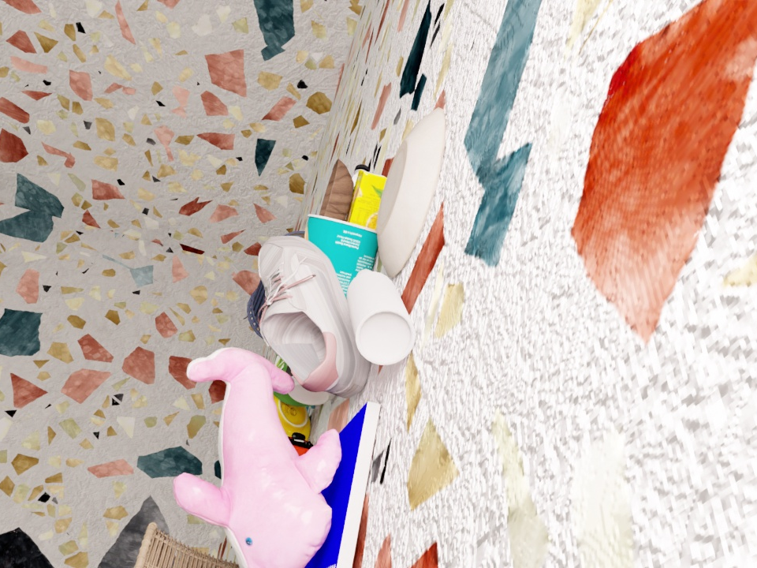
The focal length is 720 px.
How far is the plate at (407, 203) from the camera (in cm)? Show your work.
Endpoints: (436, 108), (388, 276)
Real size ≈ 19.0 cm
Size in pixels = √((436 − 388)² + (276 − 108)²) = 175 px
Distance = focal length × real size / size in pixels = 720 × 19.0 / 175 = 78.2 cm
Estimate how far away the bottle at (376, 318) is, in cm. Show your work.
Endpoints: (370, 270), (389, 365)
Real size ≈ 9.6 cm
Size in pixels = √((389 − 370)² + (365 − 270)²) = 97 px
Distance = focal length × real size / size in pixels = 720 × 9.6 / 97 = 71.3 cm
